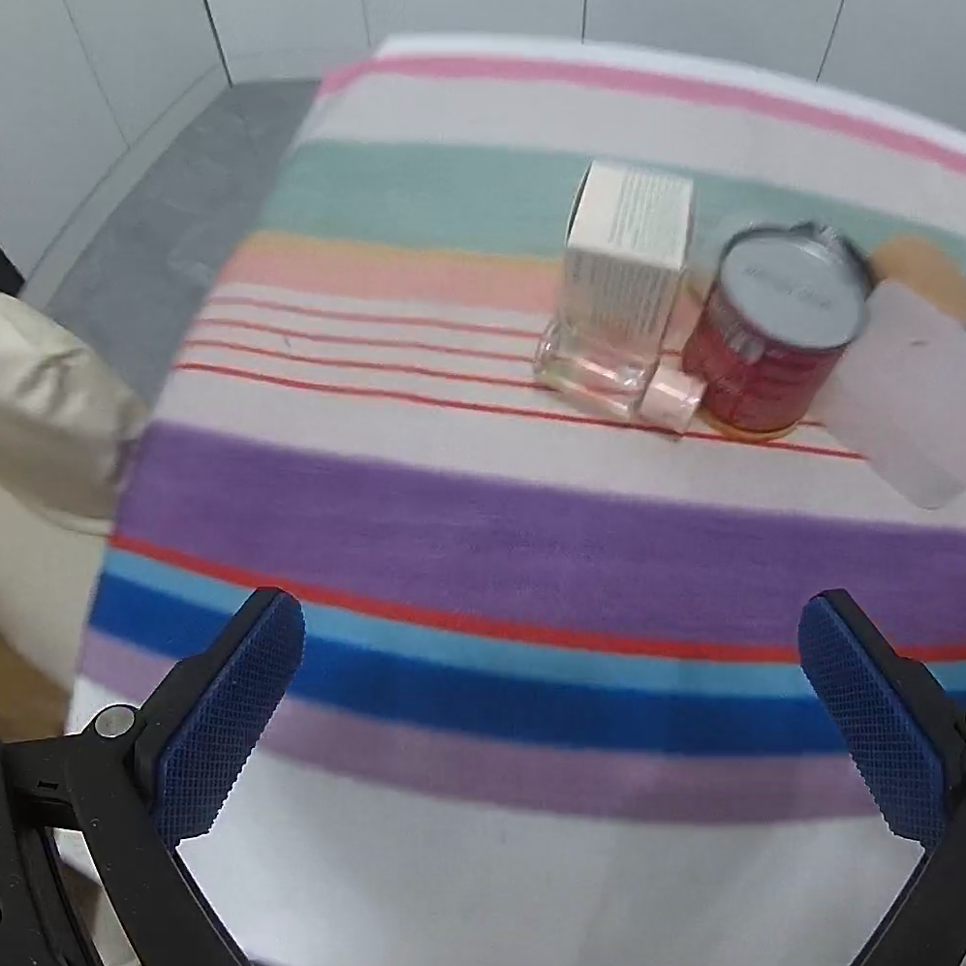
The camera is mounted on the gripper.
width of the cream carton, in m? Just the number.

0.042

